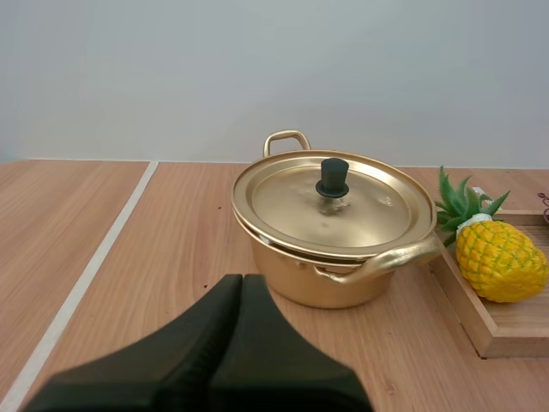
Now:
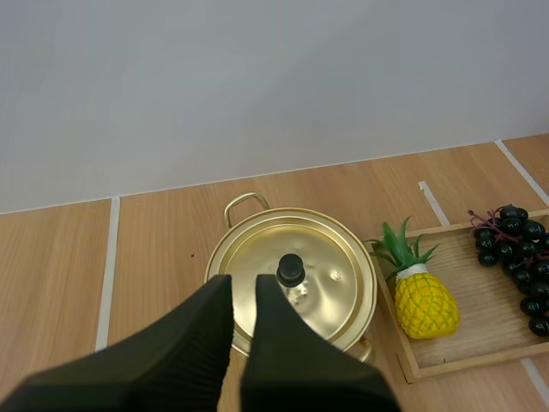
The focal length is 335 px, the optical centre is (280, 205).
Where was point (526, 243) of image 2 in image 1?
out of view
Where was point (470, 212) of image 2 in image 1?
[541, 195]
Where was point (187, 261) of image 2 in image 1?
[212, 211]
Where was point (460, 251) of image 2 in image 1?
[532, 239]
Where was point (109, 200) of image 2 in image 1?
[147, 162]
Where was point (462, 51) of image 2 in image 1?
[515, 44]
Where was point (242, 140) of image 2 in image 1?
[290, 113]
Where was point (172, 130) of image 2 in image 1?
[227, 86]
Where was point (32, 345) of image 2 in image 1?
[22, 251]
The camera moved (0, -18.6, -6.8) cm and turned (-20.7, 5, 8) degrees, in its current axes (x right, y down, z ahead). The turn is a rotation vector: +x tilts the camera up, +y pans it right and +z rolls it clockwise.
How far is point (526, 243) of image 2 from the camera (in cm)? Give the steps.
Same point in image 1: out of view, so can't triangulate
Estimated depth ≈ 37.1 cm
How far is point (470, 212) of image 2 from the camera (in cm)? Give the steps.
Same point in image 1: (541, 195)
Lens distortion: small
Without the rotation = (541, 195) rotated by (20.7, -5, -8) degrees = (507, 35)
Shift in y = 35 - 212 = -177 px
Pixels from centre = 35 - 205 = -170 px
Depth = (focal length × move down - pixels from centre × move ahead) / shift = (335 × (-18.6) - (-170) × (-6.8)) / (-177) = (-6231 - 1156) / (-177) = -7387 / (-177) = 41.7 cm
